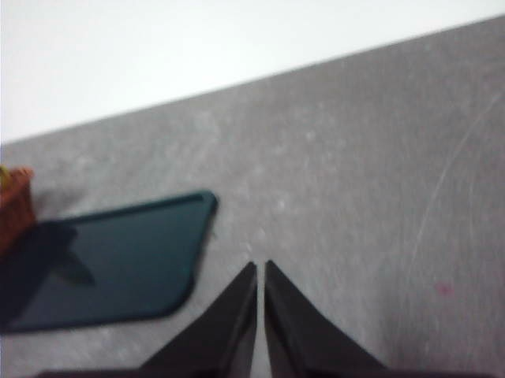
Fingertips to the dark tray located at (111, 264), what's the distance, in centimeters? Round it. Format: JSON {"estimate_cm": 28}
